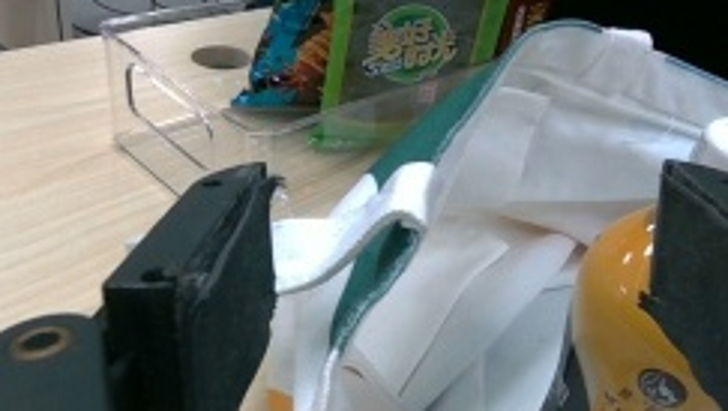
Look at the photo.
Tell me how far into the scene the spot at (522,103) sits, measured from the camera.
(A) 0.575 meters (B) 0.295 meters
B
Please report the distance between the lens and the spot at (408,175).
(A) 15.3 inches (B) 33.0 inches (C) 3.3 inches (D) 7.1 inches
D
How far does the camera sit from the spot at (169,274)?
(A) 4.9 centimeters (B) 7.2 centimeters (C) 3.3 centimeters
B
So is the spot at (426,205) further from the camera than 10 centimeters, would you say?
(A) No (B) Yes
B
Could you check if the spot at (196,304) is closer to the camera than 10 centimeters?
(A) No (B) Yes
B
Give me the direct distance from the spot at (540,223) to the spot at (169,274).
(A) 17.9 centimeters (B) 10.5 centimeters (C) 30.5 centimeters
C
